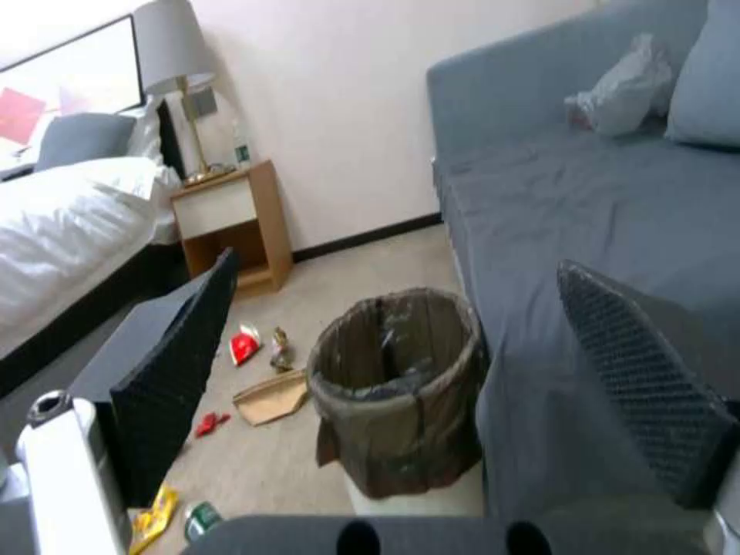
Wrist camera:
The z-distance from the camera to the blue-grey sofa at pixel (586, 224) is 1.9 feet.
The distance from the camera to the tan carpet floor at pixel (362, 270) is 5.4 feet.
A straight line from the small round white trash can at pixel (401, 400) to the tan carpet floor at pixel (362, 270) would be 4.0 feet long.
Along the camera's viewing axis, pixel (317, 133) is 5.9 feet out.
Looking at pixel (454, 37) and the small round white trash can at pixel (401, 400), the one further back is pixel (454, 37).
